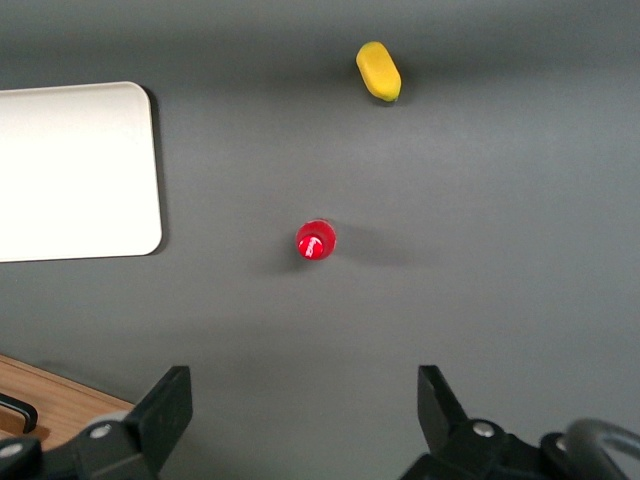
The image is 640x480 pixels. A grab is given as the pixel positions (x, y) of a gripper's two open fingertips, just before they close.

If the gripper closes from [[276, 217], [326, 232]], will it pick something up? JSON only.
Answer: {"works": false, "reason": "slips"}

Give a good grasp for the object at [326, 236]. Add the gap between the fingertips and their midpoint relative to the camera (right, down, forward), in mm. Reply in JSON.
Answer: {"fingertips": [[308, 274], [316, 211]], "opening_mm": 74, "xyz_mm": [-14, 3, 451]}

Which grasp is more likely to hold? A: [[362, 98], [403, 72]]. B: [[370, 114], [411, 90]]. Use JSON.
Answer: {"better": "A", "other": "slips"}

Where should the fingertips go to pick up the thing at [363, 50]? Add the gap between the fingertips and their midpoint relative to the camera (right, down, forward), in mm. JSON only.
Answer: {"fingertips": [[351, 92], [402, 57]], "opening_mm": 89, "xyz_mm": [77, -242, 562]}

